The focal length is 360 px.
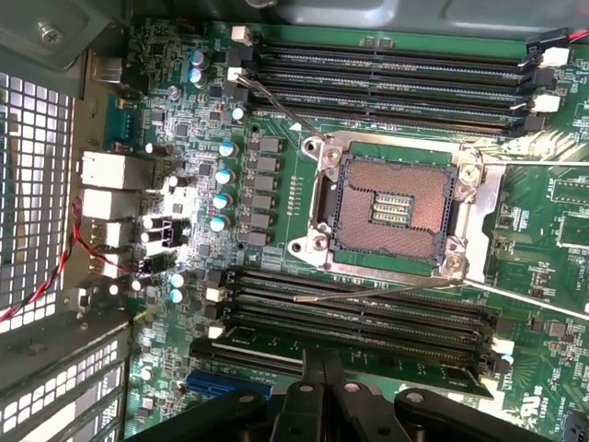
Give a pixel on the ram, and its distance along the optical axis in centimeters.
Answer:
(405, 360), 19.1 centimeters

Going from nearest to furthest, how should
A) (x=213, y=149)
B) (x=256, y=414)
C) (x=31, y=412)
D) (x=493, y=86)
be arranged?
(x=256, y=414) → (x=31, y=412) → (x=493, y=86) → (x=213, y=149)

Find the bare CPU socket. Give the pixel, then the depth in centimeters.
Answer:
(392,207), 19.4 centimeters

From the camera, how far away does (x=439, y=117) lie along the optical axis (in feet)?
0.608

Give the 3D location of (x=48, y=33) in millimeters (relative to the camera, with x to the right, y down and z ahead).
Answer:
(-97, -76, 142)

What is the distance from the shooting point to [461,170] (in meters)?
0.184

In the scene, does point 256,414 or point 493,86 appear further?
point 493,86

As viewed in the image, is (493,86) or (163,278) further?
(163,278)

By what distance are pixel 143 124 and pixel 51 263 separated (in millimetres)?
92

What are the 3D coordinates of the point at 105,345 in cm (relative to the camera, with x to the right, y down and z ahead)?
(-10.6, 6.8, 20.3)

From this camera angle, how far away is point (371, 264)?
0.654 feet

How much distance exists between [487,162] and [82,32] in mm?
195

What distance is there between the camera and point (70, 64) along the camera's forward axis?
17.0 centimetres

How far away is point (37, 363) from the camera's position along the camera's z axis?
16.4 centimetres

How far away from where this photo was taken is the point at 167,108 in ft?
0.696

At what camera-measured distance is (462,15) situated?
0.547 feet

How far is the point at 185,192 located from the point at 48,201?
6.9cm

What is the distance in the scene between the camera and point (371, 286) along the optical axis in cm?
20.0

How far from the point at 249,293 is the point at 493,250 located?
134 mm
